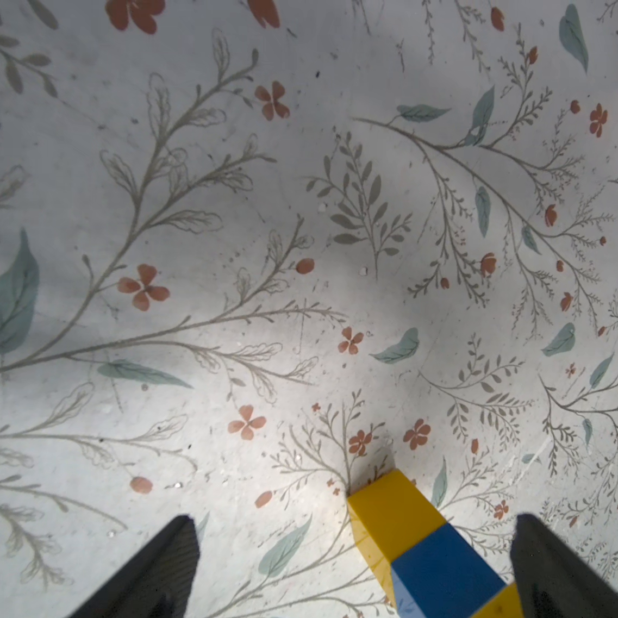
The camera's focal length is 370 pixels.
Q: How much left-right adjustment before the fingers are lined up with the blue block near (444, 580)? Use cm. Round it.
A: right: 4 centimeters
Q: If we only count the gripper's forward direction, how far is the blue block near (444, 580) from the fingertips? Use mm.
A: around 21 millimeters
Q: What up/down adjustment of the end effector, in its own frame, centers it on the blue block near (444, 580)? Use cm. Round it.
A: down: 6 centimeters
